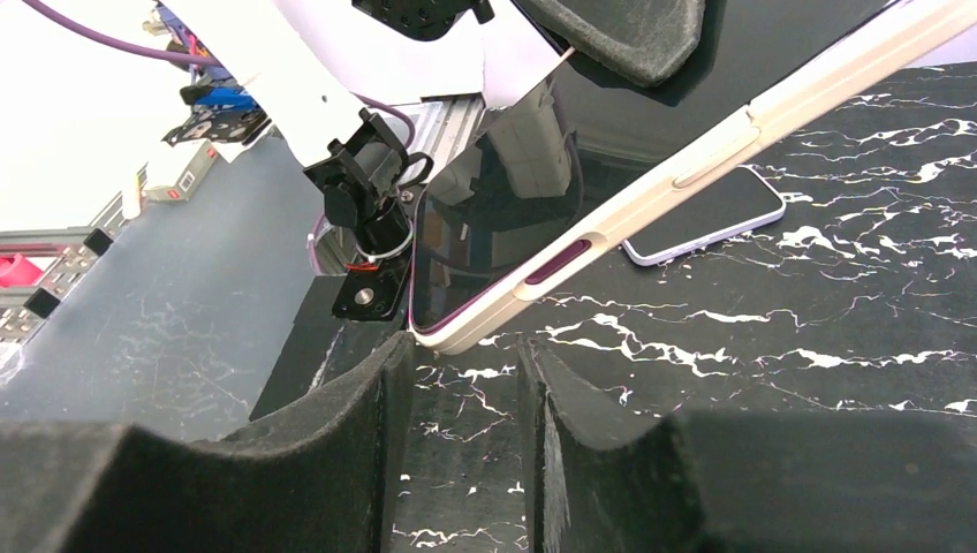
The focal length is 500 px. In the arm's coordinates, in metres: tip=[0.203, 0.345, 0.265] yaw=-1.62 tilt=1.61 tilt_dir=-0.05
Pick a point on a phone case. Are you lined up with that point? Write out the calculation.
Phone case: at (694, 172)
Going straight down, the gripper lands at: (463, 340)
Offset right in the image ≈ 0.061 m
Offset up in the image ≈ -0.004 m
Image right, in the arm's axes = (cos(yaw), sin(yaw)) = (cos(-1.62), sin(-1.62)) = (-0.049, -0.999)
Image up, in the arm's axes = (-sin(yaw), cos(yaw)) = (0.999, -0.049)
Move = offset right × image right + offset up × image up = 0.061 × (-0.049, -0.999) + (-0.004) × (0.999, -0.049) = (-0.007, -0.061) m
New position = tip + move = (0.203, 0.345) + (-0.007, -0.061) = (0.196, 0.284) m
Length of the move = √((-0.007)² + (-0.061)²) = 0.061 m
Lined up (within 0.02 m)? 0.061 ≥ 0.02, so no
